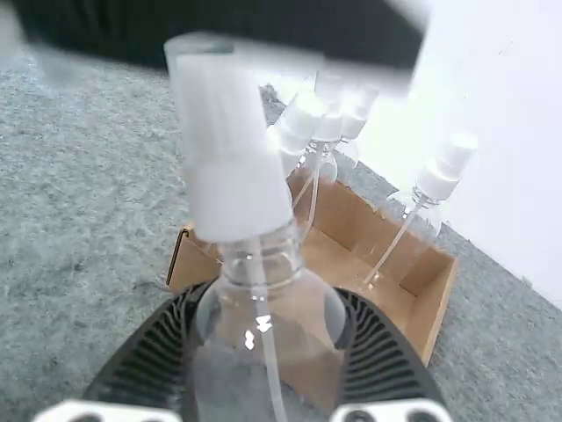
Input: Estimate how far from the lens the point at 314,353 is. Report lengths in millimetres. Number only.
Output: 98
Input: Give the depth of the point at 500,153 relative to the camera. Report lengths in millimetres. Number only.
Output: 391
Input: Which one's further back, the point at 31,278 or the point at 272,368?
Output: point at 31,278
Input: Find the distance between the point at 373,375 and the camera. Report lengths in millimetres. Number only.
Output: 88
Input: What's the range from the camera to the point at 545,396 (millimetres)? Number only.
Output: 284
